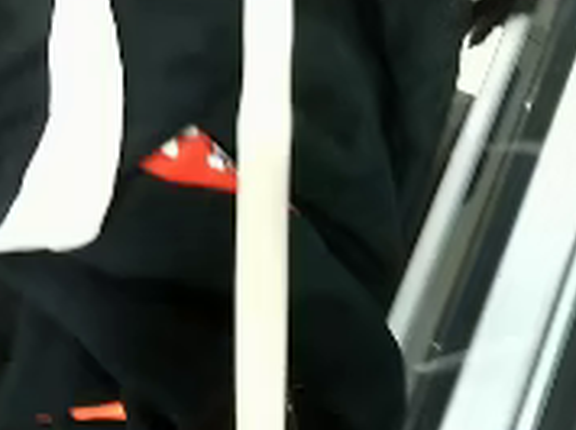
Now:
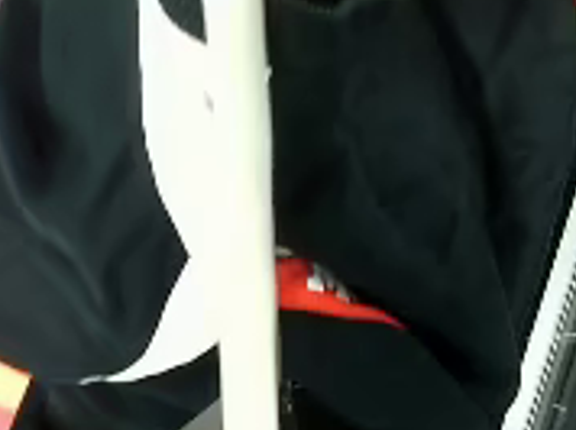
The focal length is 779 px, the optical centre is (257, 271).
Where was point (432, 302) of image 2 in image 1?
[325, 187]
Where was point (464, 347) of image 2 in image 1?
[352, 235]
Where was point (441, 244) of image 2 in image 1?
[338, 136]
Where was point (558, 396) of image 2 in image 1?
[435, 306]
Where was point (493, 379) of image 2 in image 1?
[377, 270]
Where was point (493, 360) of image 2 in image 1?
[378, 250]
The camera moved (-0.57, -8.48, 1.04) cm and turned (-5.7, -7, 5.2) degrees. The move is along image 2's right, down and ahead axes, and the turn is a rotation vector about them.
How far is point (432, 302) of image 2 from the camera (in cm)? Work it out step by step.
In image 1: (325, 187)
Lens distortion: small
Corrected for the turn = (325, 187) rotated by (5.7, 7, -5.2) degrees = (412, 95)
Shift in y = 95 - 302 = -207 px
Pixels from centre = 95 - 271 = -176 px
Depth = (focal length · move down - pixels from centre · move ahead) / shift = (779 · (-8.48) - (-176) · 1.04) / (-207) = (-6605.92 - (-183.04)) / (-207) = -6422.88 / (-207) = 31.0 cm
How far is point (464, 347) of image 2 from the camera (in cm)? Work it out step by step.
In image 1: (352, 235)
Lens distortion: small
Corrected for the turn = (352, 235) rotated by (5.7, 7, -5.2) degrees = (445, 142)
Shift in y = 142 - 347 = -205 px
Pixels from centre = 142 - 271 = -129 px
Depth = (focal length · move down - pixels from centre · move ahead) / shift = (779 · (-8.48) - (-129) · 1.04) / (-205) = (-6605.92 - (-134.16)) / (-205) = -6471.76 / (-205) = 31.6 cm
